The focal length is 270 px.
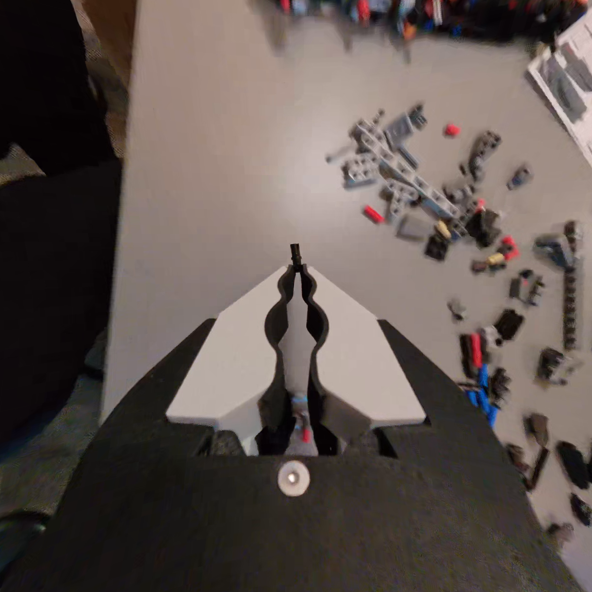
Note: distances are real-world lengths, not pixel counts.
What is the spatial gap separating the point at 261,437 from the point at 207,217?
13.9cm

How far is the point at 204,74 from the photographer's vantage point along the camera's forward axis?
0.168m

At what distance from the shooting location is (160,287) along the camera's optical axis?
6.24 inches

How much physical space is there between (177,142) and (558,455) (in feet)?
1.164

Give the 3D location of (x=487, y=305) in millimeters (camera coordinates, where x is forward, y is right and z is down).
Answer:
(201, 144, 7)

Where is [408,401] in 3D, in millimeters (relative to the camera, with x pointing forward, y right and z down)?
(68, 28, 27)

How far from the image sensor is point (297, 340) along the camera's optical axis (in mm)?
173

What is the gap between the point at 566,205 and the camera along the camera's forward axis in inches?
8.61

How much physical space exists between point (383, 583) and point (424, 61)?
0.282 metres

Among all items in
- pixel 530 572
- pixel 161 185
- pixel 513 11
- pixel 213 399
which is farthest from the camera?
pixel 513 11

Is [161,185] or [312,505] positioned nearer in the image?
[312,505]

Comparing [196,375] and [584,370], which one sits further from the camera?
[584,370]

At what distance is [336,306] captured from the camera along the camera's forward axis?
0.101 metres

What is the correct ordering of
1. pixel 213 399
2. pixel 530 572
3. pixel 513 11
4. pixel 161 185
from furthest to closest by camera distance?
pixel 513 11 → pixel 161 185 → pixel 213 399 → pixel 530 572

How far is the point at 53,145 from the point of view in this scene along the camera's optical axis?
33.1 centimetres

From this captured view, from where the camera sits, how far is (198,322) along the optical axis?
16.2cm

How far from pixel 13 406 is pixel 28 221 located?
15.9 centimetres

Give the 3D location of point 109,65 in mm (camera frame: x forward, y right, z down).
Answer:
(860, -603, -745)

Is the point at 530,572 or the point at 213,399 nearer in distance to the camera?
the point at 530,572

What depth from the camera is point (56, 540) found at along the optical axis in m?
0.045

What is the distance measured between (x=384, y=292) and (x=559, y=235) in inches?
5.62

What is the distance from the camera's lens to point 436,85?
0.656ft
